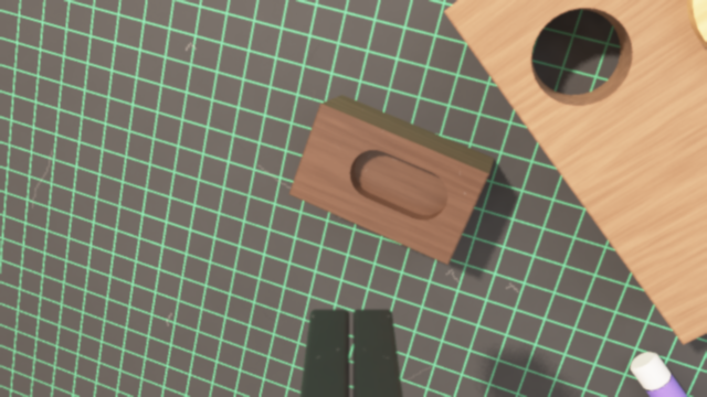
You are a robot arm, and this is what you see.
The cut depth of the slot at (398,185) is 6 millimetres.
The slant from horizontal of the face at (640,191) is 0 deg.
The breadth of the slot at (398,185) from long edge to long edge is 18 millimetres.
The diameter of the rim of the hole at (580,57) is 29 millimetres.
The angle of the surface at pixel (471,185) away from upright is 90 deg.
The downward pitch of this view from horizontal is 69 deg.
